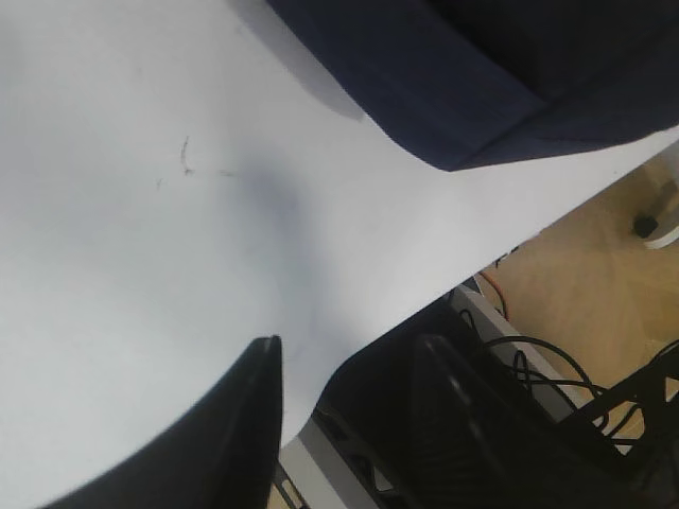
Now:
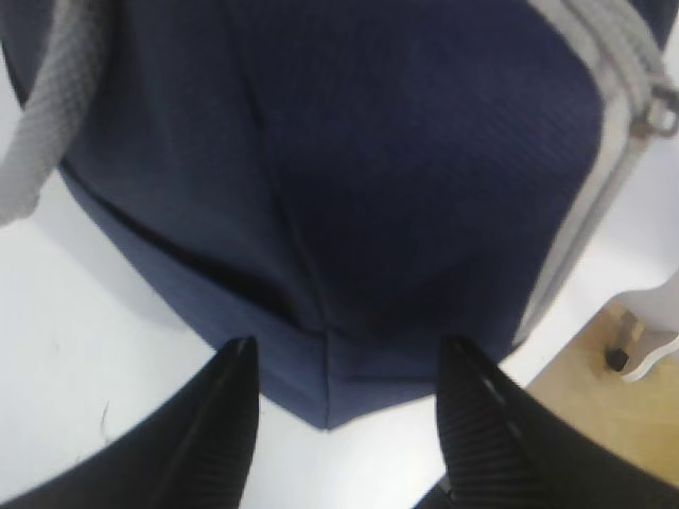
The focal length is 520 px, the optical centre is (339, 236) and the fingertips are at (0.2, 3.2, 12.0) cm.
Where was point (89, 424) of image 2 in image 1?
[170, 151]
